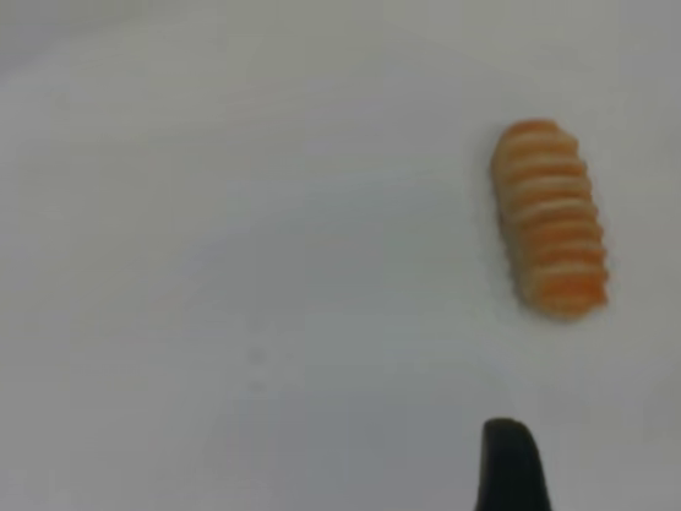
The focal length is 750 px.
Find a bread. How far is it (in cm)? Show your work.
Pixel: (549, 218)
Endpoints: (501, 231), (597, 208)
Size in pixels = sqrt((597 - 501)^2 + (231 - 208)^2) = 99 px
Physical size ≈ 6.5 cm
Distance = focal length * physical size / size in pixels = 750 * 6.5 / 99 = 49.2 cm
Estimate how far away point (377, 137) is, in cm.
57.0
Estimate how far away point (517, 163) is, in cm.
51.7
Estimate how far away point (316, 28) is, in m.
0.607
